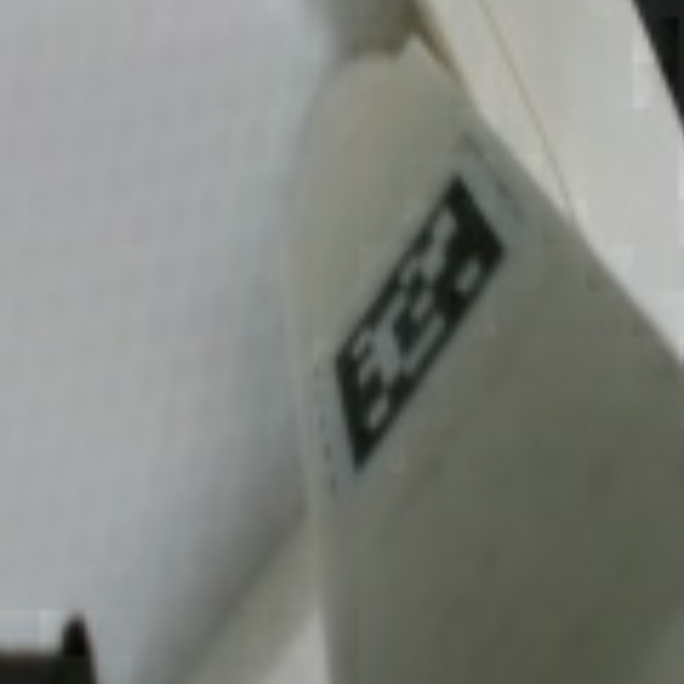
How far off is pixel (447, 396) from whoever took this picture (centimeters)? 8.6 centimeters
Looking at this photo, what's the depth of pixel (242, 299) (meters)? 0.180 meters
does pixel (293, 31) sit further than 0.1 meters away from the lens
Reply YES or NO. YES
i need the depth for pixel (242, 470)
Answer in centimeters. 18.6 centimeters
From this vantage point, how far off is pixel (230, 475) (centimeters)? 18.6 centimeters
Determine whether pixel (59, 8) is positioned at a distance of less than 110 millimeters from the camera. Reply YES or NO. NO
